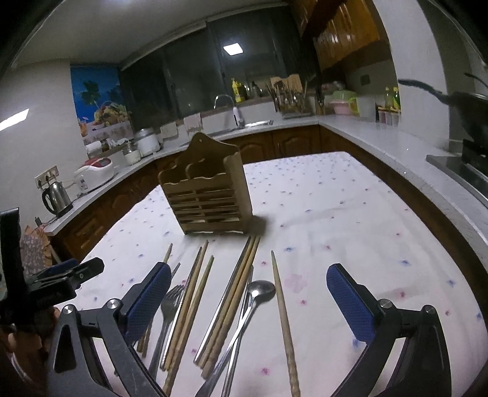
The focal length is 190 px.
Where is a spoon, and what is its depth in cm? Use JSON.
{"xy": [261, 291], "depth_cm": 22.1}
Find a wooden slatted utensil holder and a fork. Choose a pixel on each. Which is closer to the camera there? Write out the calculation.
Wooden slatted utensil holder: at (206, 189), depth ≈ 30.8 cm
Fork: at (170, 302), depth ≈ 22.8 cm
Comparison: 22.8 < 30.8
Answer: fork
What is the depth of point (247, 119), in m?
1.73
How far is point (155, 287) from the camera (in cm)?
8.5
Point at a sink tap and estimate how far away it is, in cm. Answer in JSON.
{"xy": [239, 122], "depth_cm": 166.6}
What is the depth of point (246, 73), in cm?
162.8
